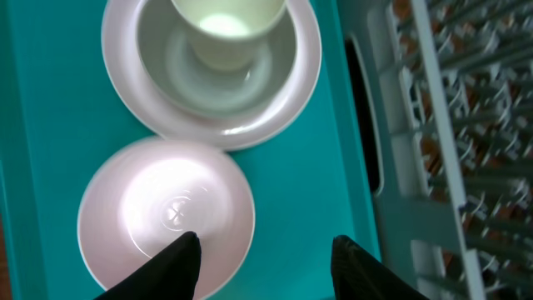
the small white cup approach depth from the fingertips ... 19.9 cm
end effector tip to the teal serving tray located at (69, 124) distance ... 22.0 cm
wrist-cam end effector alignment to the small white cup ... 3.3 cm left, then 6.7 cm up
